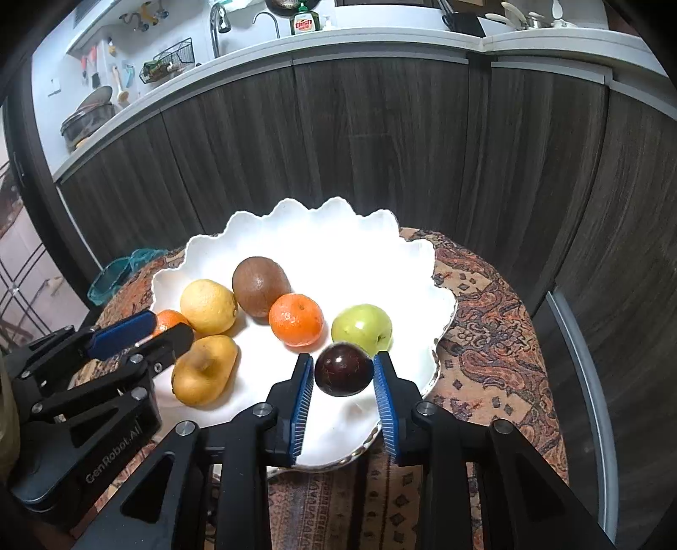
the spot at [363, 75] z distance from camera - 17.1 in
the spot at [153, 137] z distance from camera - 20.6 in
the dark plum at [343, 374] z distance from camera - 4.2 in
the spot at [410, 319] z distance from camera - 8.2 in
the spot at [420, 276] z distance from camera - 8.4 in
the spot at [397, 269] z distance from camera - 9.5 in
